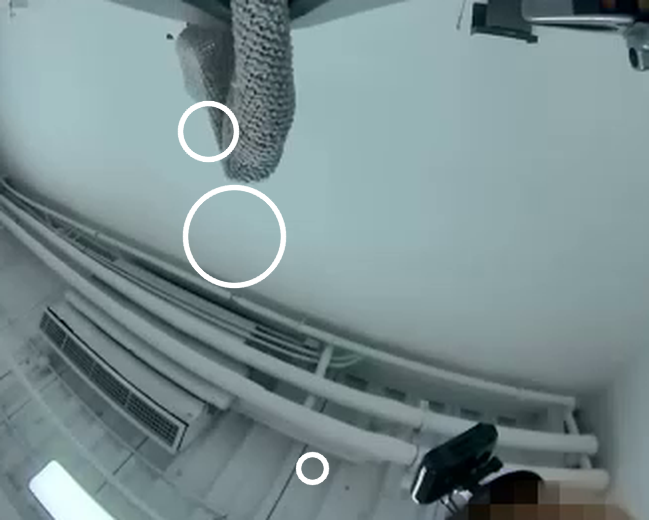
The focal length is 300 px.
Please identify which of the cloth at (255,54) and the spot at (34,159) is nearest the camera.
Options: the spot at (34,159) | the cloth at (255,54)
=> the cloth at (255,54)
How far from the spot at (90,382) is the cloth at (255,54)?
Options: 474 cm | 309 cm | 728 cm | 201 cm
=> 201 cm
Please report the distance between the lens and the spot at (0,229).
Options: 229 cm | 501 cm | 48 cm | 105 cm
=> 229 cm
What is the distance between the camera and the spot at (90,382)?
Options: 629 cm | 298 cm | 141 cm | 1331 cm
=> 141 cm
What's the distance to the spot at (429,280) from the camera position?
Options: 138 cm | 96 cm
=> 138 cm
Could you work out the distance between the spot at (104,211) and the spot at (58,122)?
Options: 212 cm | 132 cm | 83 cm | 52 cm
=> 83 cm
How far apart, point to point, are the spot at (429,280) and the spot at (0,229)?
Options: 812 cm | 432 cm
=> 432 cm
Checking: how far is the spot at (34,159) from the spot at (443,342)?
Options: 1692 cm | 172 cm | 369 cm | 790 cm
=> 369 cm
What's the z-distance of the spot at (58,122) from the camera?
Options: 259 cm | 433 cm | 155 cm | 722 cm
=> 155 cm
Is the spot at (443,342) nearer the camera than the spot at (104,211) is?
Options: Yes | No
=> Yes
